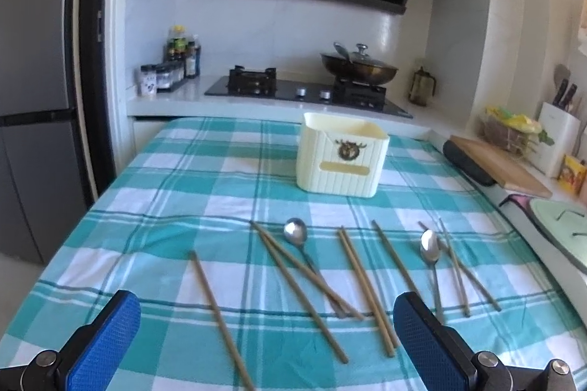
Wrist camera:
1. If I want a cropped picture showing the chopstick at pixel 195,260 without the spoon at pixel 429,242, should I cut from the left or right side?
Right
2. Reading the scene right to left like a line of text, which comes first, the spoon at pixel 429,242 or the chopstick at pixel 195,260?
The spoon
